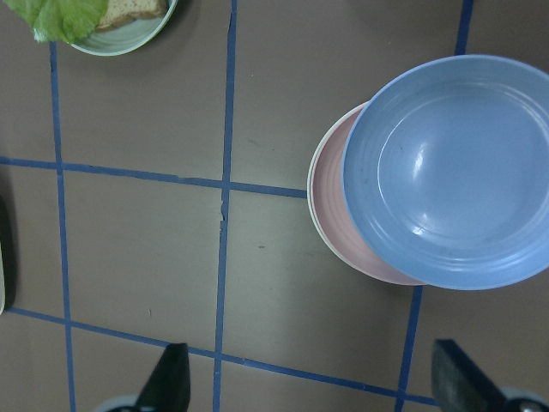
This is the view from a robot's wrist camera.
Along where the gripper points, the separation between its tips and the pink plate at (x=336, y=229) is 294 mm.
Measured sideways from the fingers, the position of the blue plate at (x=444, y=173) is 154 mm to the right.
Horizontally, the pink plate at (x=336, y=229) is offset from the gripper to the right.
Viewed through the wrist-mounted camera, the blue plate at (x=444, y=173) is displaced vertically from the gripper's boresight by 64 mm up.
